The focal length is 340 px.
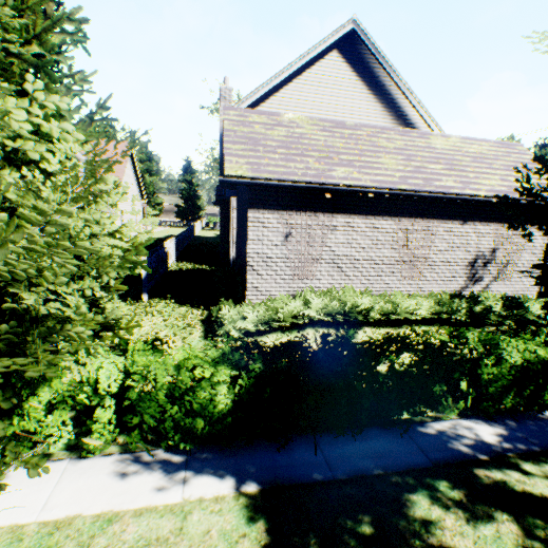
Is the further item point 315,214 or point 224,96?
point 224,96

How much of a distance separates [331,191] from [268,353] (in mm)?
4989

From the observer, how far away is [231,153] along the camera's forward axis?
9.18 metres

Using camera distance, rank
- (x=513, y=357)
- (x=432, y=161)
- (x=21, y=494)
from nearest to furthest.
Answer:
(x=21, y=494), (x=513, y=357), (x=432, y=161)

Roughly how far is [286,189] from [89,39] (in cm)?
492

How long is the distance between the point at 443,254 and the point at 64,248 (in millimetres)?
10453

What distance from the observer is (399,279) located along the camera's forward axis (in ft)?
32.9

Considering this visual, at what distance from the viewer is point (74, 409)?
6.22m

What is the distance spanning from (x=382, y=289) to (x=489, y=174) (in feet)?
17.3

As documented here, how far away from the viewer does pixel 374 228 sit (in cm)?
963

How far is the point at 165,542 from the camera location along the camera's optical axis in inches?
159

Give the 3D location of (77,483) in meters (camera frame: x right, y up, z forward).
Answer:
(-2.82, -3.03, 4.97)

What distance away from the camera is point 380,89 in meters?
16.4

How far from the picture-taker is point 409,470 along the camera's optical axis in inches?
205

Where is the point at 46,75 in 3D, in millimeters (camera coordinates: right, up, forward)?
(-3187, 2806, 5173)

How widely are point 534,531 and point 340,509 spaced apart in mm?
2565

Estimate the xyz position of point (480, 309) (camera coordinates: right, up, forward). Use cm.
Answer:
(628, -108, 975)

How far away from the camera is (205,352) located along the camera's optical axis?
590 cm

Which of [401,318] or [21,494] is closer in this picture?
[21,494]

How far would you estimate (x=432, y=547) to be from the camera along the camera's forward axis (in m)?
3.90

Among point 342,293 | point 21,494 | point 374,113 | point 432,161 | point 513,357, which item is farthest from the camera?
point 374,113

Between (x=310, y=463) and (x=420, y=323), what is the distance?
5.99 metres

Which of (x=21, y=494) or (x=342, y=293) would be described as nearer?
(x=21, y=494)
